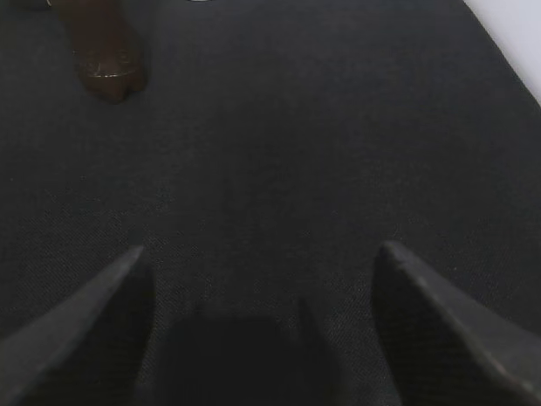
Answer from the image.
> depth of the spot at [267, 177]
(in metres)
around 0.318 m
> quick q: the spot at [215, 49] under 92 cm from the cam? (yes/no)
yes
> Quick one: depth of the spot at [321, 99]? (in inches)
around 14.4 in
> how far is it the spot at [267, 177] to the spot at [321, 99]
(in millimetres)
around 98 mm
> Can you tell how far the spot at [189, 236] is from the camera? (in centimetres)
around 29.0 cm
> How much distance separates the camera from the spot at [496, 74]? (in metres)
around 0.385 m
